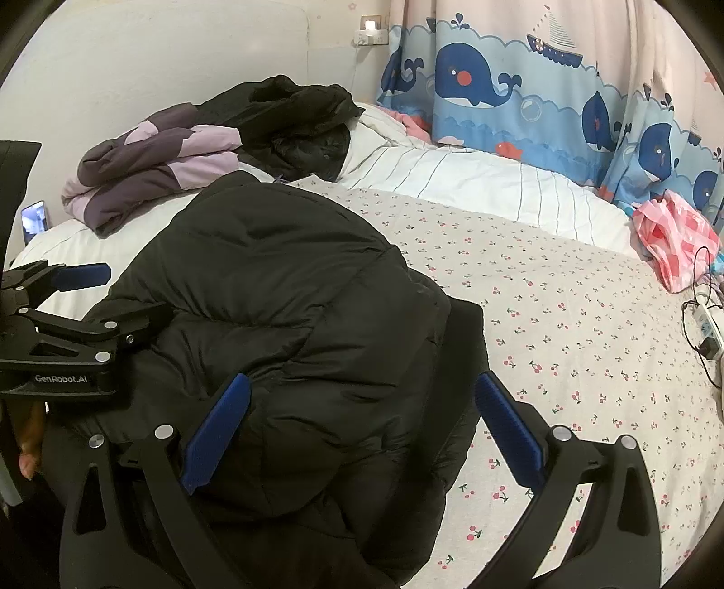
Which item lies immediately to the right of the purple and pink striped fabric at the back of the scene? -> A crumpled black garment lies immediately to its right.
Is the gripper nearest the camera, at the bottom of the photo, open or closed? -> The gripper is open, with its two blue-padded jaws apart.
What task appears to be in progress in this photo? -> A black padded garment appears to be being handled or folded on a bed.
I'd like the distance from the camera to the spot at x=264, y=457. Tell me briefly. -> Along the camera's viewing axis, the spot at x=264, y=457 is 3.9 inches out.
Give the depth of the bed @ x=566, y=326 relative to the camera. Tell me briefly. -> Measured from the camera, the bed @ x=566, y=326 is 11.7 inches away.
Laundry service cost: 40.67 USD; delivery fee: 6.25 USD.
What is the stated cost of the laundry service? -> 40.67 USD
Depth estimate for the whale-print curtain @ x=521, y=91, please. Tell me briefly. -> The z-distance from the camera to the whale-print curtain @ x=521, y=91 is 22.9 inches.
